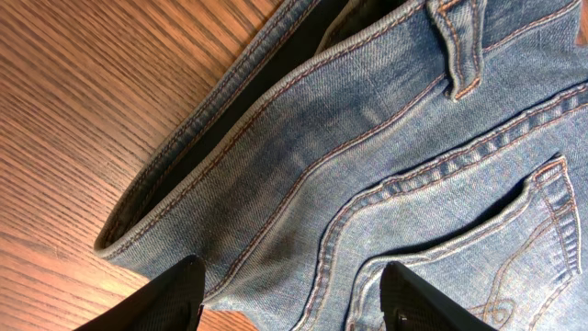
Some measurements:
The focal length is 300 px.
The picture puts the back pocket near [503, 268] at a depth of 6.3in.
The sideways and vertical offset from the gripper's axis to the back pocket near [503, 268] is 4.5in right and 1.9in down.
